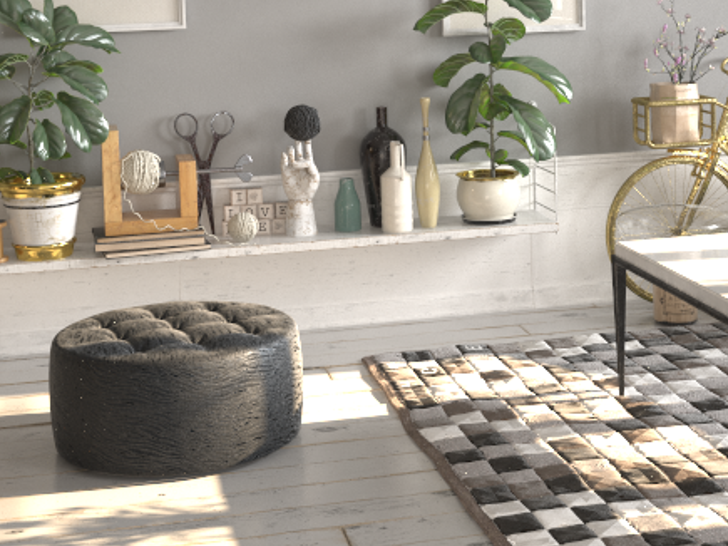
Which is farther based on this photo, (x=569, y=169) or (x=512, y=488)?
(x=569, y=169)

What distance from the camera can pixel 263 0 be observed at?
5.49 m

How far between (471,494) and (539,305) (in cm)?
205

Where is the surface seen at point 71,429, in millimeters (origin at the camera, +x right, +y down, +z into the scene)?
(-809, 423, 4274)

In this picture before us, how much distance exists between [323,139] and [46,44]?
1.19 metres

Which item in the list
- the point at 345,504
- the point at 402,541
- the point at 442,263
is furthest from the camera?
the point at 442,263

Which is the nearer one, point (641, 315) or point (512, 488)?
point (512, 488)

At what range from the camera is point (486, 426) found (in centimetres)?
447

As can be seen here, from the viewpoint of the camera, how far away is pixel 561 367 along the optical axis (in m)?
5.03

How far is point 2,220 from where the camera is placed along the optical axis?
527 centimetres

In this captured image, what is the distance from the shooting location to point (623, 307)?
4.62 metres

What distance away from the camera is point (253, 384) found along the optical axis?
4.23 metres

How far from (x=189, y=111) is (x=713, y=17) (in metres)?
2.13

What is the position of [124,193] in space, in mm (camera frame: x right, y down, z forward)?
(-839, -282, 5266)

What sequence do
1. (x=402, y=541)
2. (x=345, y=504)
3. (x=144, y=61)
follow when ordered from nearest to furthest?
(x=402, y=541) < (x=345, y=504) < (x=144, y=61)

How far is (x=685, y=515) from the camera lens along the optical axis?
12.2ft

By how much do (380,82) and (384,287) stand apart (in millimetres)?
791

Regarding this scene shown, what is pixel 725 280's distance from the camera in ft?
13.2

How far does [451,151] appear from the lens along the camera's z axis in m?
5.75

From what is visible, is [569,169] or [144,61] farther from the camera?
[569,169]

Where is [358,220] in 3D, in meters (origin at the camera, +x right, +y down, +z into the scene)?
(-0.02, -0.20, 5.54)

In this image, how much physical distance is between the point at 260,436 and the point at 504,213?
1.66 meters

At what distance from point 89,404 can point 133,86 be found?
1.63 metres
